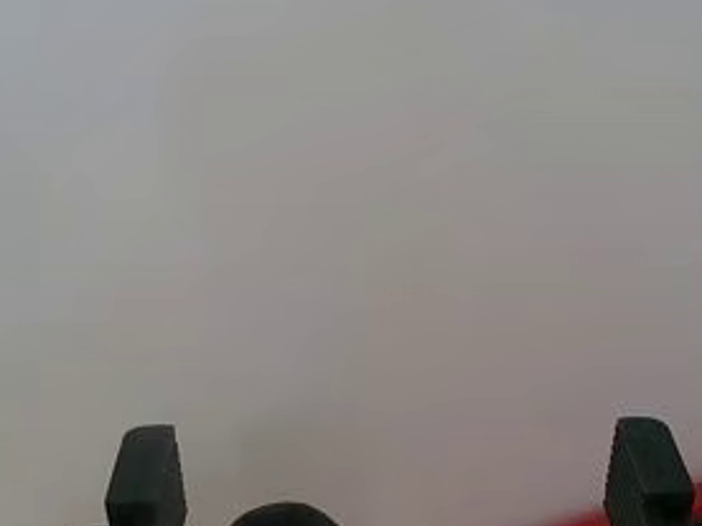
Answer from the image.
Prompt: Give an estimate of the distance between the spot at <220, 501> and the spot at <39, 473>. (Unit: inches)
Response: 2.7 inches.

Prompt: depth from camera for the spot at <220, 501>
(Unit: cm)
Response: 37.5 centimeters.

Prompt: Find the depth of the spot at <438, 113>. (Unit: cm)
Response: 31.8 centimeters.

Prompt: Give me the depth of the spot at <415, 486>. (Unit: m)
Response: 0.400 meters.

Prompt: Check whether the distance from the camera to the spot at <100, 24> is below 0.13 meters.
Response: No.

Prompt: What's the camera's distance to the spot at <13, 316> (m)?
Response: 0.314 meters.

